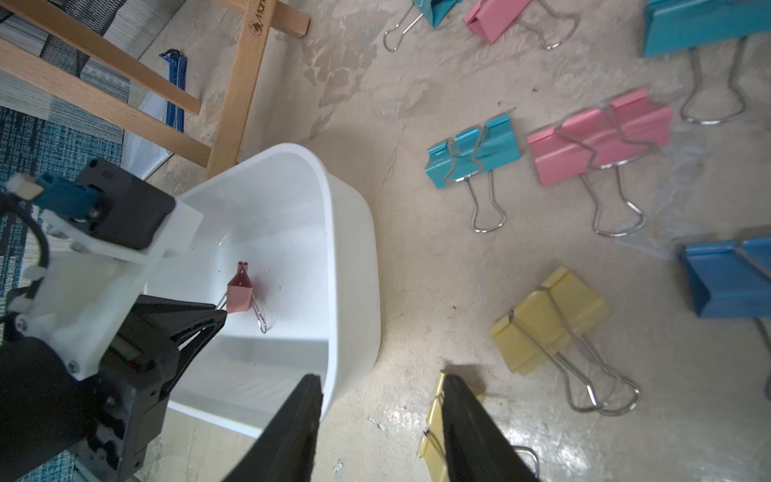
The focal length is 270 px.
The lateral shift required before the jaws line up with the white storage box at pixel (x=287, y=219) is 0.092 meters left.
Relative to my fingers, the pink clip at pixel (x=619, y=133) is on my right.
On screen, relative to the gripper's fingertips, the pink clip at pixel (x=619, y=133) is higher.
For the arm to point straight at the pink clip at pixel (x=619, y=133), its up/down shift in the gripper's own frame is 0.073 meters up.
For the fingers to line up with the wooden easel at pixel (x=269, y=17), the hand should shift 0.099 meters left.
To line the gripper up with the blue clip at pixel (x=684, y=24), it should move 0.131 meters right and 0.113 meters up.
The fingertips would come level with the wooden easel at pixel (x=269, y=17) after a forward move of 0.225 meters.
